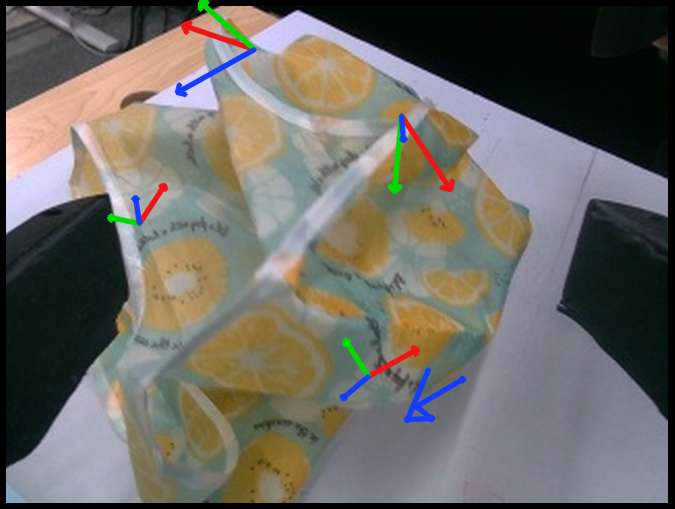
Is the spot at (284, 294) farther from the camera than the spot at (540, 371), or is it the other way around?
the spot at (540, 371)

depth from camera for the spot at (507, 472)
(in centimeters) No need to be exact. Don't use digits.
twenty-seven centimetres

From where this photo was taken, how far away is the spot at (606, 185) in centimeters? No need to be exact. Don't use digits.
forty-seven centimetres

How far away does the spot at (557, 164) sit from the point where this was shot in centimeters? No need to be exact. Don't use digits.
forty-seven centimetres

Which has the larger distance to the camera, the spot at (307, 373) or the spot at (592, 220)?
the spot at (307, 373)

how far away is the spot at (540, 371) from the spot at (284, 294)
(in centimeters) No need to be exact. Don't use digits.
twenty-five centimetres

